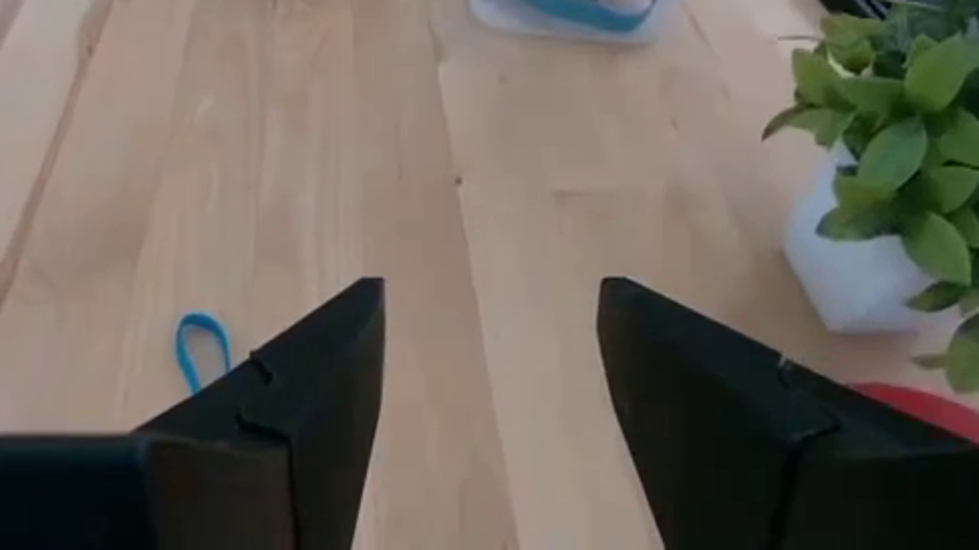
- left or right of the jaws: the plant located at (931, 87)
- Right.
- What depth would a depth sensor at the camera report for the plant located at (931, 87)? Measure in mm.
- Approximately 192 mm.
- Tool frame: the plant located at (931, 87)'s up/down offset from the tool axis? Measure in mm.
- Up by 17 mm.
